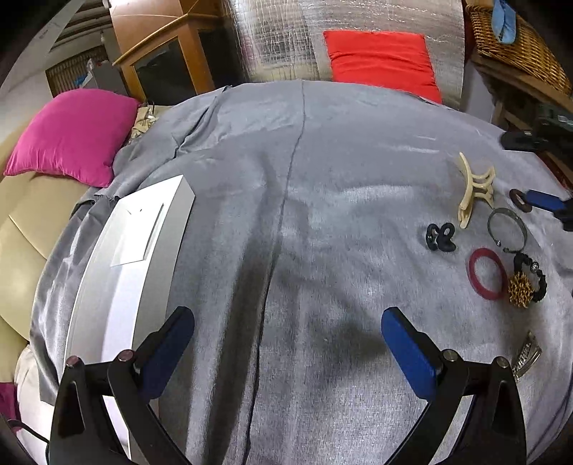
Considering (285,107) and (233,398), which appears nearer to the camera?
(233,398)

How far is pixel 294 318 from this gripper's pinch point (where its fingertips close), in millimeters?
41

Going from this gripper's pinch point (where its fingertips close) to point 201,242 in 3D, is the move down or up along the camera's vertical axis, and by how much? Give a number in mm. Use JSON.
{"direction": "up", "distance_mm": 38}

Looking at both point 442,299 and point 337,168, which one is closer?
point 442,299

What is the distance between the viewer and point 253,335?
16.1cm

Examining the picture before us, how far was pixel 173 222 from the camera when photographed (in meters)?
0.228

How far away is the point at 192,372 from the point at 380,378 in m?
0.146

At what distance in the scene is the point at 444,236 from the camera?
0.171m

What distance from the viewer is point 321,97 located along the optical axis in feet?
1.464

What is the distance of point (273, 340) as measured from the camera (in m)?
0.156

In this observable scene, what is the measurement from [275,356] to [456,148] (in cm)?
42.9

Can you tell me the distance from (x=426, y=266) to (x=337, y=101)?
47.2 cm

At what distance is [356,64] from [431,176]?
2.000 ft

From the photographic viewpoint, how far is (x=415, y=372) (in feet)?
0.215

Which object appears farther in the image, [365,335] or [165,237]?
[165,237]

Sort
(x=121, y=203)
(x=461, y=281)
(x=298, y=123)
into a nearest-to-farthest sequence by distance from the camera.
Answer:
(x=461, y=281)
(x=121, y=203)
(x=298, y=123)

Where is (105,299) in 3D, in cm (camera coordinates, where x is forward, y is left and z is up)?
(20.6, 23.2, -7.0)

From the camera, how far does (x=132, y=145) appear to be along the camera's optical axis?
42.1cm

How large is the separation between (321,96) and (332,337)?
1.733 ft

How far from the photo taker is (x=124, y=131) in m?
0.436

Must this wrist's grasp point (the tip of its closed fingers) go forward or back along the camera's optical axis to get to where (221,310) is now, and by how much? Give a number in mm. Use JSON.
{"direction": "forward", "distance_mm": 49}

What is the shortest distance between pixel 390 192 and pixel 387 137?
0.557 ft

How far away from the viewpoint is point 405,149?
0.291 m

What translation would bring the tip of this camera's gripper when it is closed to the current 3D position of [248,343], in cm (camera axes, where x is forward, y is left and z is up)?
(2.7, 2.9, -4.1)

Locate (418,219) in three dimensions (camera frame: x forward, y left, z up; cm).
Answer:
(20.2, -14.0, 2.8)

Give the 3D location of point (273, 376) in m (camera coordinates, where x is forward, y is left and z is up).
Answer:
(0.139, 0.009, -0.095)

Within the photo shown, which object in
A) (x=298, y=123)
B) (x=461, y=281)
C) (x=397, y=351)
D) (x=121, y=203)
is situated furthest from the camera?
(x=298, y=123)
